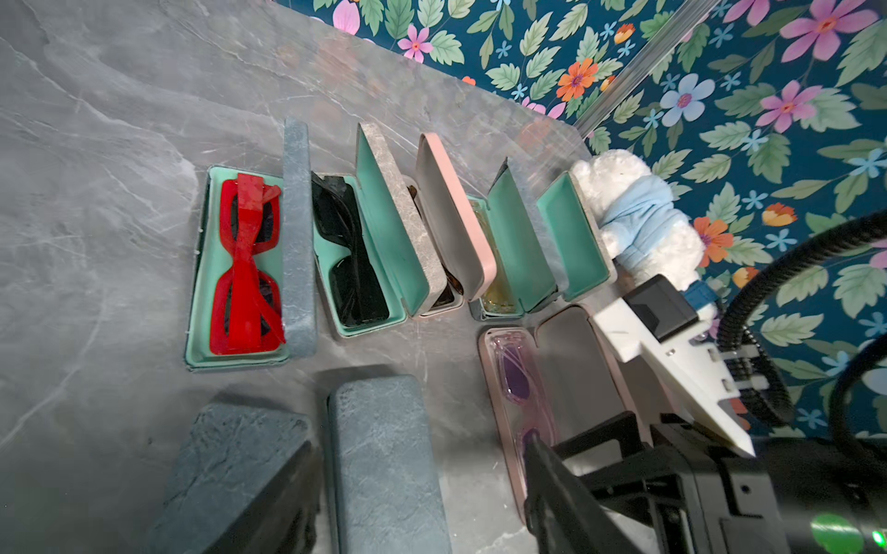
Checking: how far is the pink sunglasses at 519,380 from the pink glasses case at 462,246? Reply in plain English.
approx 5.4 inches

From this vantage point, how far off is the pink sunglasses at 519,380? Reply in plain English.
Maybe 12.2 inches.

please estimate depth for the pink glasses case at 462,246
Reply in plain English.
11.5 inches or so.

